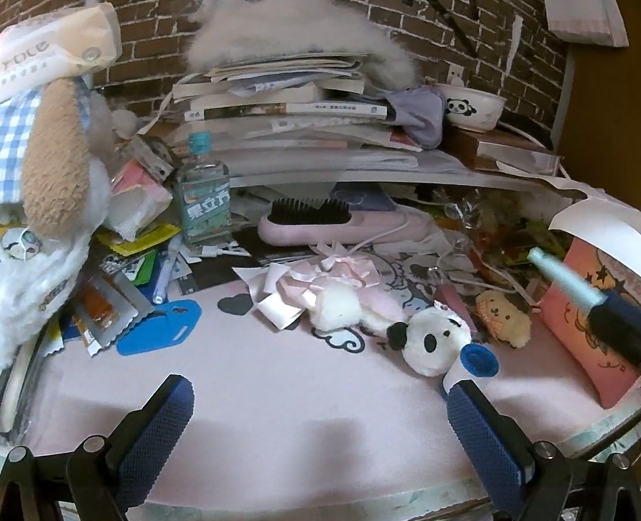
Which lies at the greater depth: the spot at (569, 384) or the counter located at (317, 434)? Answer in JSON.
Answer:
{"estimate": "spot at (569, 384)"}
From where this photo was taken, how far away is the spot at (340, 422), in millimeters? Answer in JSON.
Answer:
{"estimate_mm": 166}
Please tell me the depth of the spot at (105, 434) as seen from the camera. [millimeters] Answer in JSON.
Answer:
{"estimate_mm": 128}
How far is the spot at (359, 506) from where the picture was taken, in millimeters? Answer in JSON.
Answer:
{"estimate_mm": 123}
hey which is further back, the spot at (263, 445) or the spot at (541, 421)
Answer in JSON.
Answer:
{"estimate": "spot at (541, 421)"}
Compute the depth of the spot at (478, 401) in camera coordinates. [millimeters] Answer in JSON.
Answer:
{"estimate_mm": 85}
